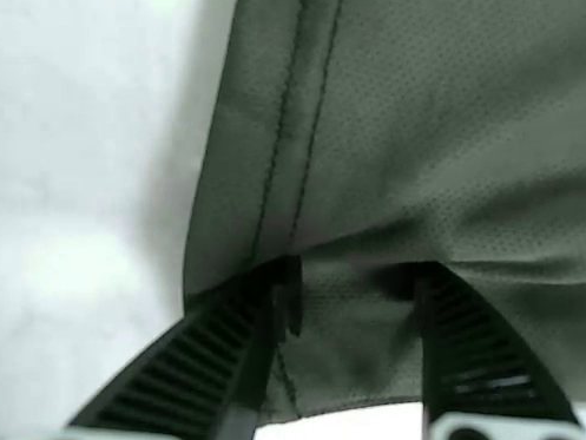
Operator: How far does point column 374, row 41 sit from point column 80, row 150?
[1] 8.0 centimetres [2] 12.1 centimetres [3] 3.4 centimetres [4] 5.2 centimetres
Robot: 1
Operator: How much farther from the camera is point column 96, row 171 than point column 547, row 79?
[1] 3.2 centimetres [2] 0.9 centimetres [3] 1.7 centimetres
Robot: 1
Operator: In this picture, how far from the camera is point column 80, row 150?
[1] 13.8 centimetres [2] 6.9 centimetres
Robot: 1
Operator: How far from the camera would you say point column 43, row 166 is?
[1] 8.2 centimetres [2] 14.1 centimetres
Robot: 2
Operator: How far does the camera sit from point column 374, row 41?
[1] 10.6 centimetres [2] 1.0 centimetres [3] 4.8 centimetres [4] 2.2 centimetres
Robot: 1
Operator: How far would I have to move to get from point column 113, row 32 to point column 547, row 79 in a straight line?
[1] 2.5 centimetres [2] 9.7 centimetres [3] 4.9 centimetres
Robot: 2
